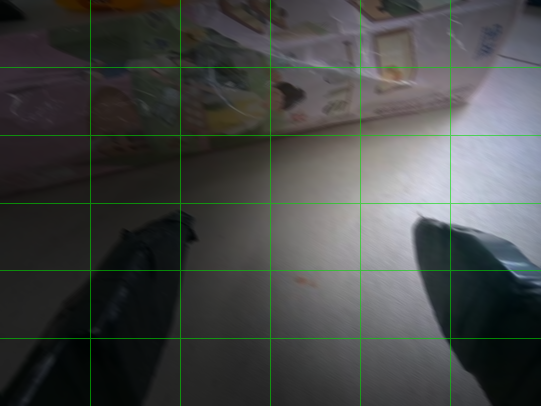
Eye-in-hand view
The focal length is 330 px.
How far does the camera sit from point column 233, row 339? about 4.5 inches
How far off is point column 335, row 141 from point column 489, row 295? about 4.9 inches
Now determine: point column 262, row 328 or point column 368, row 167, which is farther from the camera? point column 368, row 167
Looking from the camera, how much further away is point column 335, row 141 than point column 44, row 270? about 1.6 inches
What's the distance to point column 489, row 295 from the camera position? about 2.6 inches
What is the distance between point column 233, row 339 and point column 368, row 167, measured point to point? about 4.0 inches
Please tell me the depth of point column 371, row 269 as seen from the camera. about 5.0 inches
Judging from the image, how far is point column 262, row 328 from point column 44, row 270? about 3.8 inches
